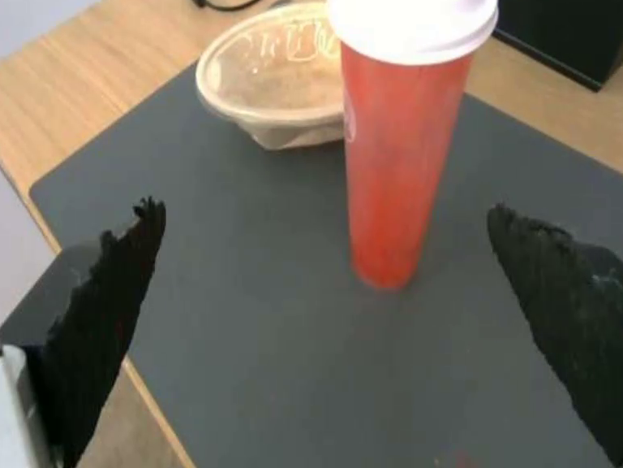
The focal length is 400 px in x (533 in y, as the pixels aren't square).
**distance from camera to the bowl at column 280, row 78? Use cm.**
42.5

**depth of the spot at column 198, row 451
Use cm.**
27.6

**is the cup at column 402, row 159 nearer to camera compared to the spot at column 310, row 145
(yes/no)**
Yes

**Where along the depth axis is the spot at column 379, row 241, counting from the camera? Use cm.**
29.0

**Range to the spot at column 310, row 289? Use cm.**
33.3

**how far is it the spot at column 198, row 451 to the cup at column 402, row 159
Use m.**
0.203

